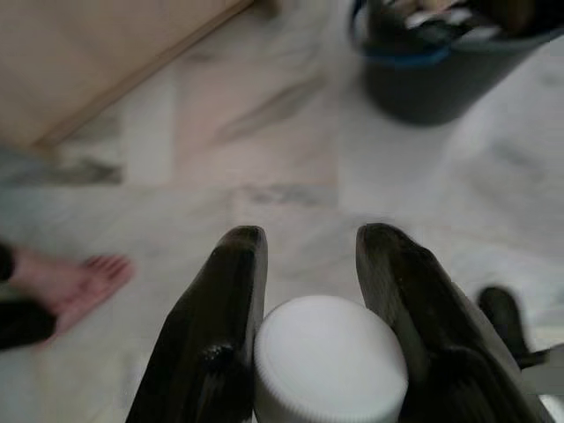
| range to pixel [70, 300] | 0.66 m |
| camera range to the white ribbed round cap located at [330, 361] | 0.06 m |
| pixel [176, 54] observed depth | 0.78 m |
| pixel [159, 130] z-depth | 0.79 m |
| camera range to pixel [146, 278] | 0.71 m |
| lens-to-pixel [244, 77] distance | 0.80 m |
